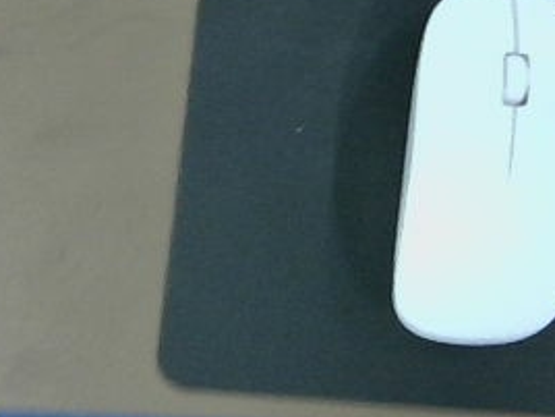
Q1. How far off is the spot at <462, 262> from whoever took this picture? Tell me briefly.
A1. 29.7 cm from the camera.

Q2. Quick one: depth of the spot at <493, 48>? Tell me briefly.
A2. The depth is 28.2 cm.

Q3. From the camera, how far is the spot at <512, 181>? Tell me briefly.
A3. The spot at <512, 181> sits about 28.9 cm away.

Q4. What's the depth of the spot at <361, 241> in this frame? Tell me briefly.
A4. Its depth is about 31.4 cm.

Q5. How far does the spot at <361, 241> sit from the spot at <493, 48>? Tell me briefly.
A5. Looks like 7.5 cm.

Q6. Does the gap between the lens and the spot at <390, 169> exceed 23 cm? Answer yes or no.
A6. Yes.

